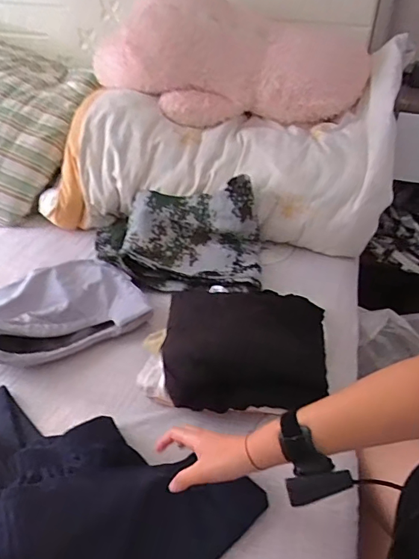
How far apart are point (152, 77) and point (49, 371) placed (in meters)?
0.773

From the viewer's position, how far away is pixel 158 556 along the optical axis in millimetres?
521

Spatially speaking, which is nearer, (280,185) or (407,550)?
(407,550)

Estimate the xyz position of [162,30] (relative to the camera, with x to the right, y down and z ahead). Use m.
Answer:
(-0.112, -0.580, 1.105)

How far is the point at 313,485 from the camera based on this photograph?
47.7 cm

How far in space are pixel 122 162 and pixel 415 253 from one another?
0.820m

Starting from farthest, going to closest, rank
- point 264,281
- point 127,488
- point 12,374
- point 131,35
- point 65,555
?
1. point 131,35
2. point 264,281
3. point 12,374
4. point 127,488
5. point 65,555

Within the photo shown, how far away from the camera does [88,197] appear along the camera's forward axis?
1.116m

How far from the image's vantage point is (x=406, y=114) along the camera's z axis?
43.40 inches

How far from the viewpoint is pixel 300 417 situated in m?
0.481

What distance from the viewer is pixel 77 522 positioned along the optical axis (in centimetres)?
50.1

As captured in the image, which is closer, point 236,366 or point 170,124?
point 236,366

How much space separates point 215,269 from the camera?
39.59 inches

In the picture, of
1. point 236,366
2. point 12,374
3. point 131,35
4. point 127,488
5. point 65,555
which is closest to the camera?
point 65,555

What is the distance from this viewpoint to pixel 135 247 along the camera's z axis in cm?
105.5

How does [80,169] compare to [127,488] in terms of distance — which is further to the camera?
[80,169]

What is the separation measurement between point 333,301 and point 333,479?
573 mm

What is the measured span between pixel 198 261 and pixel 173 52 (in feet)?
1.658

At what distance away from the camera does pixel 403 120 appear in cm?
110.6

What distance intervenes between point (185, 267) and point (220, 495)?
564 millimetres

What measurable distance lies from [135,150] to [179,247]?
0.273 meters

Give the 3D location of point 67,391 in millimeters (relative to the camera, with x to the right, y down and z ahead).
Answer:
(-236, 186, 741)

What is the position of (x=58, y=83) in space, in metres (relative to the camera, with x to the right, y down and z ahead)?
(-0.421, -0.542, 1.295)
